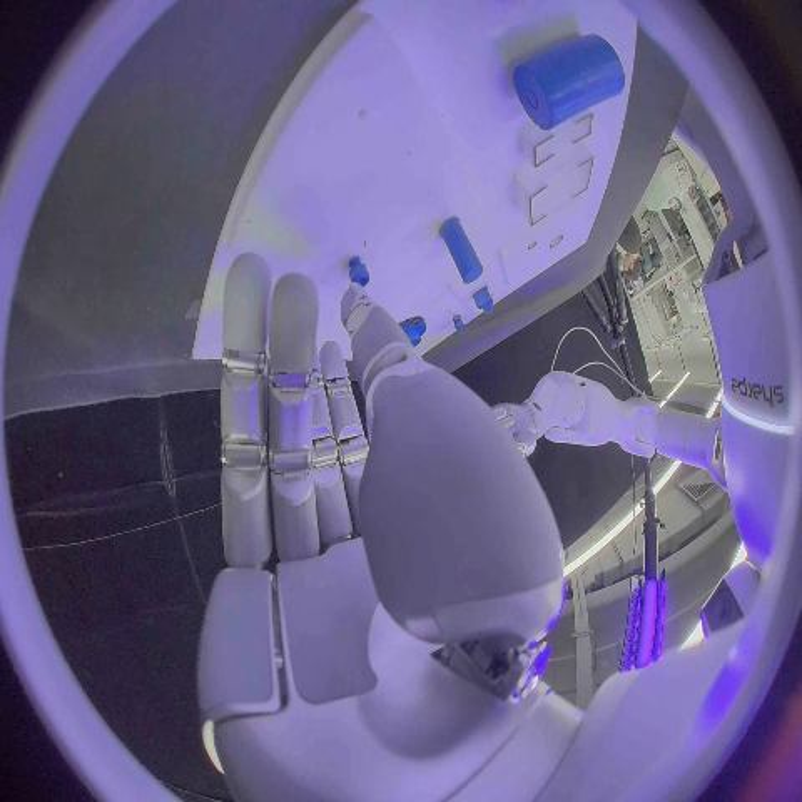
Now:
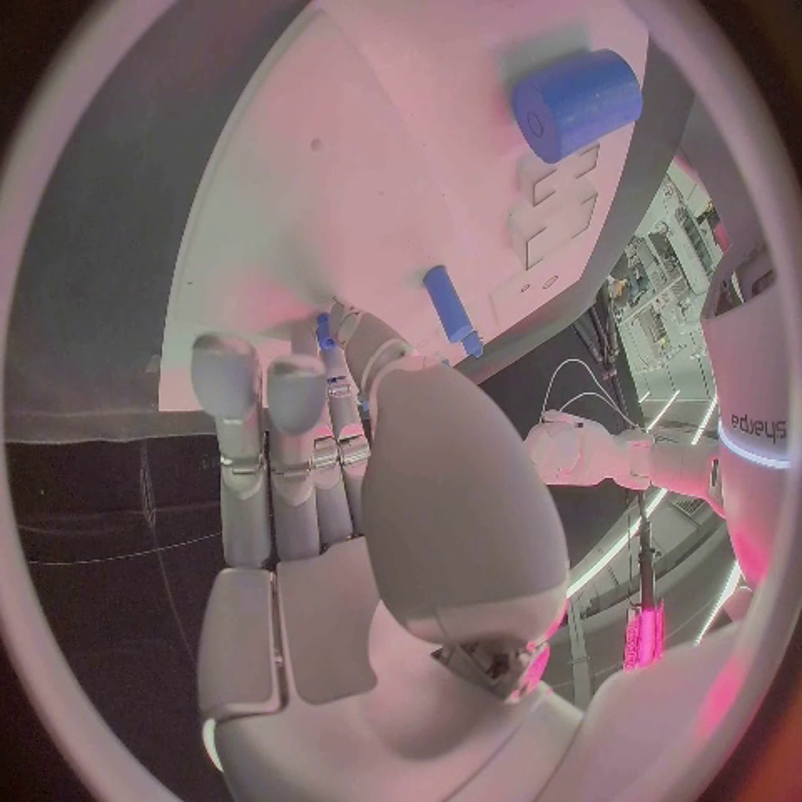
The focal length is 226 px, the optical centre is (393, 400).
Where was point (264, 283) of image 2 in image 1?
[307, 227]
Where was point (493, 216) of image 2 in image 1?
[500, 176]
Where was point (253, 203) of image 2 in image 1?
[306, 156]
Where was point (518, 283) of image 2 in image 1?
[525, 240]
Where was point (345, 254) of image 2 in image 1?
[375, 205]
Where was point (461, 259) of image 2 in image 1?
[473, 214]
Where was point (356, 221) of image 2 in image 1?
[387, 176]
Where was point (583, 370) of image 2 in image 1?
[592, 339]
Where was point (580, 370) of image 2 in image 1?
[588, 339]
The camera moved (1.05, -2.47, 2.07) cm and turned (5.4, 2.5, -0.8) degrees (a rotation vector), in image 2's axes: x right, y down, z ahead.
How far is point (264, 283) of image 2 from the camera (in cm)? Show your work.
In image 1: (307, 227)
Lens distortion: too large to triangulate
Depth ~ 9.9 cm
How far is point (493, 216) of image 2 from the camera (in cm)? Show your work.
In image 1: (500, 176)
Lens distortion: too large to triangulate
Depth ~ 12.2 cm
